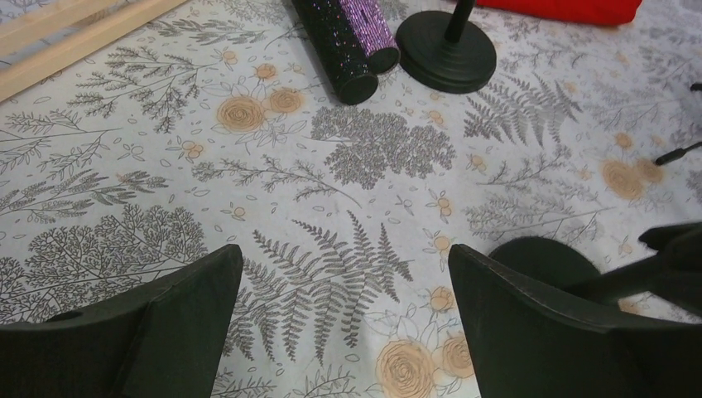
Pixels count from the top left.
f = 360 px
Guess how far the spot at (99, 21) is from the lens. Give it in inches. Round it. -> 12 inches.
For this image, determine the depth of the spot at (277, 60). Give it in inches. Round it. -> 13 inches.
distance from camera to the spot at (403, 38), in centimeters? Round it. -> 36 centimeters.
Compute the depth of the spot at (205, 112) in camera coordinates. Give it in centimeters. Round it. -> 30 centimeters.
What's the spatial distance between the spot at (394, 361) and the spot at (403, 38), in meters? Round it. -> 0.30 meters.
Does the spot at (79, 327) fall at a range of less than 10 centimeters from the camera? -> Yes.
